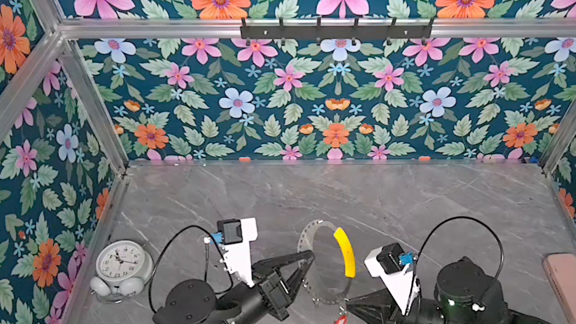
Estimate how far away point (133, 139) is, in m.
1.211
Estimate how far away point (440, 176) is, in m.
1.210
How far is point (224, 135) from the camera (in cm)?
119.6
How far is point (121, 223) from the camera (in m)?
1.113
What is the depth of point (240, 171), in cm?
121.8
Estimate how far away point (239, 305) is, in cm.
58.9
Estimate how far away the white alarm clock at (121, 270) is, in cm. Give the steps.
Edge pixels: (112, 300), (130, 241)
Real span ≈ 13.4 cm
Span in the image = √((130 − 112)² + (300 − 241)²) = 62 px
Focal length ≈ 450 px
Distance = focal length × real span / span in the image = 450 × 13.4 / 62 = 97.3 cm
